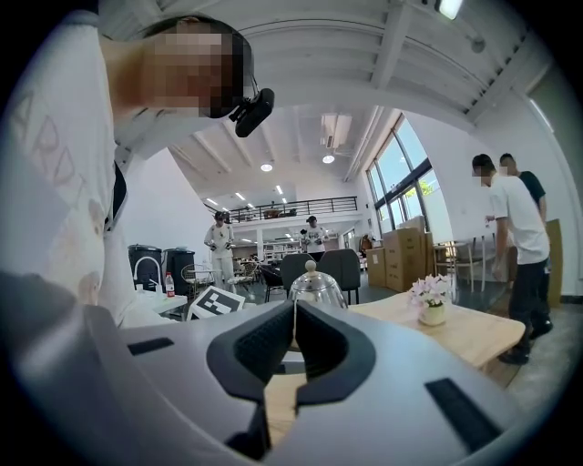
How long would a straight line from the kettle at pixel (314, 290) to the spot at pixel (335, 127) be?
585 centimeters
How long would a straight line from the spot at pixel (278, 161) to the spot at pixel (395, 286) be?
708 centimeters
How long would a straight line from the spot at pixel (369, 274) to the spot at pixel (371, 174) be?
498 centimeters
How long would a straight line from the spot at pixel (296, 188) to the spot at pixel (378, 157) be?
405 centimeters
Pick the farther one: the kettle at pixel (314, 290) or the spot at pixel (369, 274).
the spot at pixel (369, 274)
